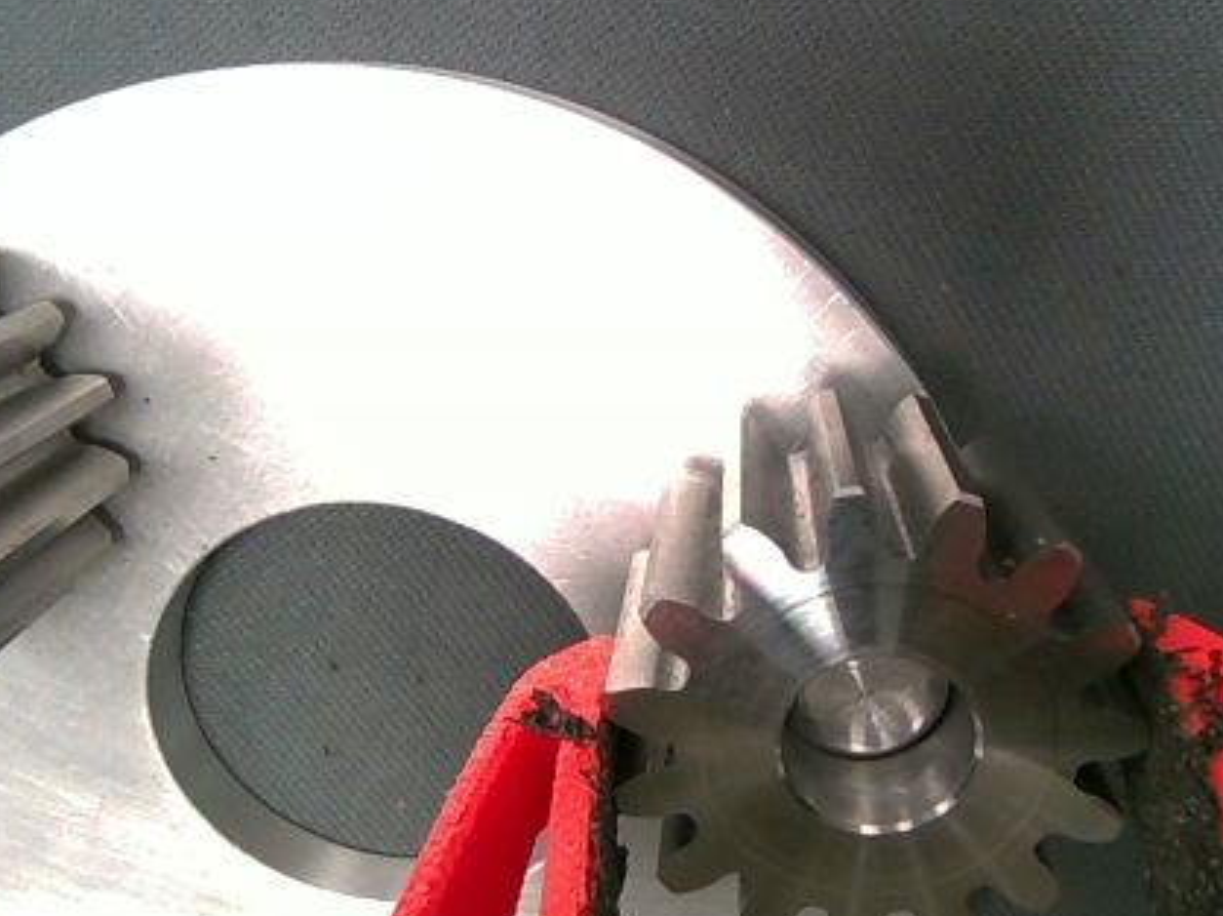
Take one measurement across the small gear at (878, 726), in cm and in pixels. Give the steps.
True size ~ 4.7 cm
Endpoints: (668, 494), (1043, 908)
Size in pixels = sqrt((1043 - 668)**2 + (908 - 494)**2) = 559 px
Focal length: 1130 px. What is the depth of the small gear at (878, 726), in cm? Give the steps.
Depth = focal length * true size / size in pixels = 1130 * 4.7 / 559 = 9.5 cm
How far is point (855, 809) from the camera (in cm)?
8.8
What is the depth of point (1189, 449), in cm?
12.4
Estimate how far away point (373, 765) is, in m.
0.133
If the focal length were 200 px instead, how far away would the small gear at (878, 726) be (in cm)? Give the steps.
Depth = focal length * true size / size in pixels = 200 * 4.7 / 559 = 1.7 cm
